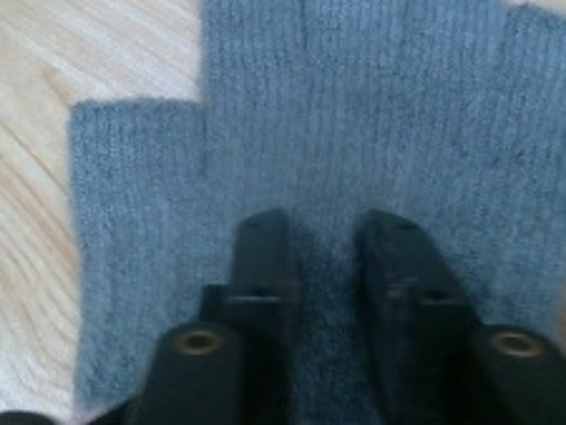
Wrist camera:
### What's the camera's distance to the spot at (x=13, y=51)?
135 mm

### Say which is nearer to the lens: the spot at (x=33, y=308) or the spot at (x=270, y=416).
The spot at (x=270, y=416)

### How much more remote from the camera is the spot at (x=49, y=383) than the spot at (x=220, y=380)?
46 mm

